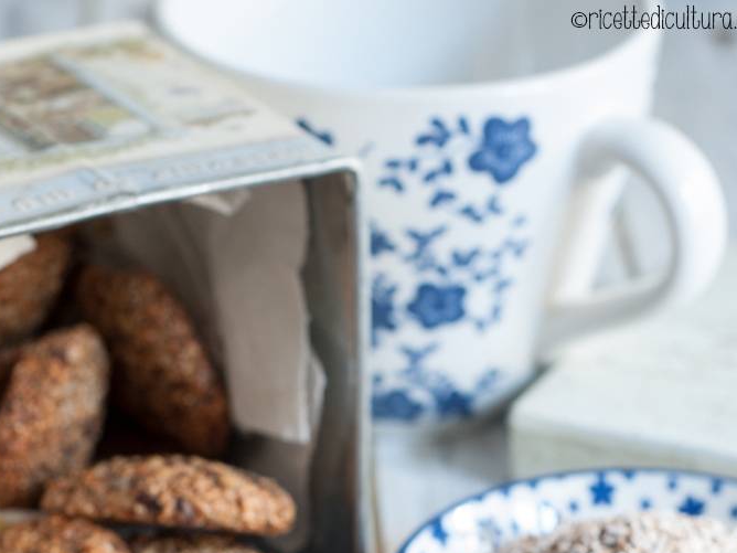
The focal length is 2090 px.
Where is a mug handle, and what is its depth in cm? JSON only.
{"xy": [683, 221], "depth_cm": 56.7}
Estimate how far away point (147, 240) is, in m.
0.584
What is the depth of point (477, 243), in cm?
58.7
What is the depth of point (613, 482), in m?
0.558
